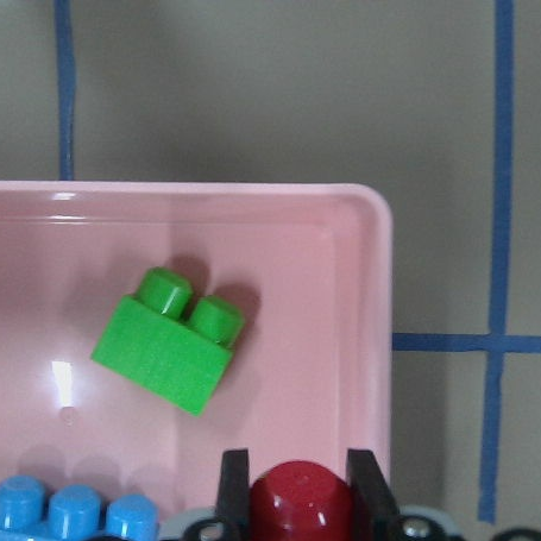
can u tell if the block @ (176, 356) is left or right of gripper Left.
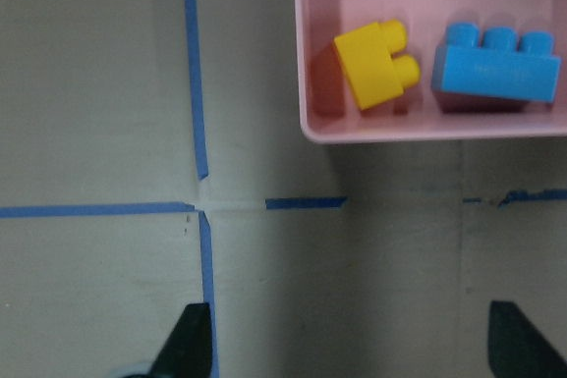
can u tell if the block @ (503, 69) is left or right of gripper Right.
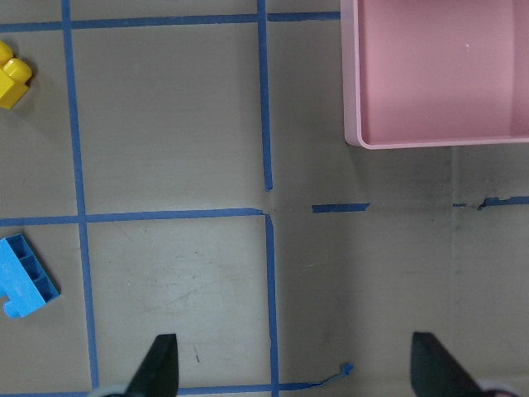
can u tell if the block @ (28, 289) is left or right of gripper Left.
